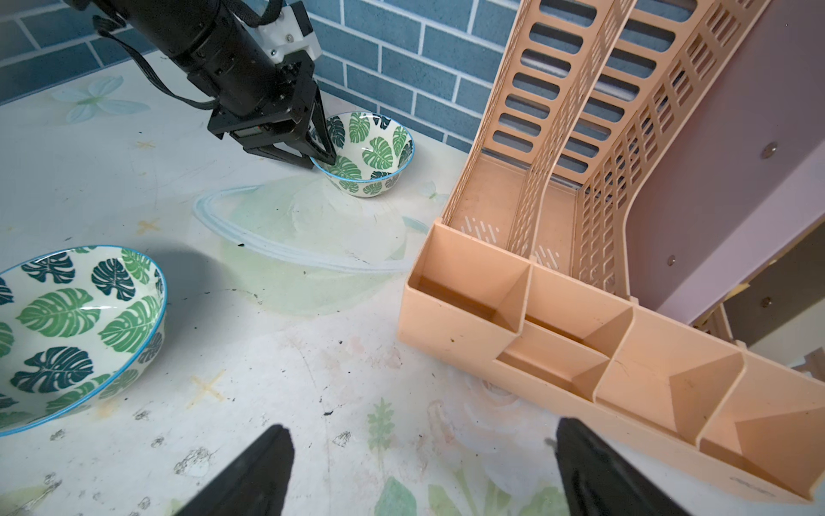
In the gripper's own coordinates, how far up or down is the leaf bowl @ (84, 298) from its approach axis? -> You'd move 3.4 centimeters down.
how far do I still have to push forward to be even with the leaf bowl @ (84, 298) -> Something like 12.8 centimeters.
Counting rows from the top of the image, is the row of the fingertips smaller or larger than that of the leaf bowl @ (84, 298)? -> The row number is larger for the fingertips.
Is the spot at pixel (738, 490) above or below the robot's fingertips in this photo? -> The spot at pixel (738, 490) appears below the robot's fingertips in the photo.
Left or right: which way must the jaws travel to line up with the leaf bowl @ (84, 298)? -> For the leaf bowl @ (84, 298), it's left.
